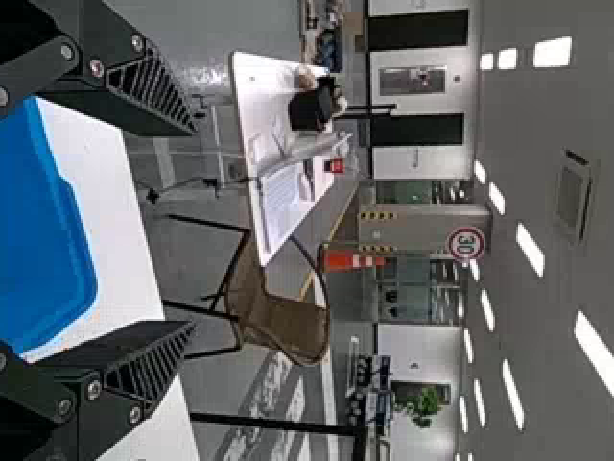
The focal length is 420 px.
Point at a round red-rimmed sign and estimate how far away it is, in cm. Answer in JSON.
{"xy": [467, 242], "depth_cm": 506.1}
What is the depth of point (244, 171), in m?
1.12
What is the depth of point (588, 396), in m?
3.77
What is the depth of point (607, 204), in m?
3.47
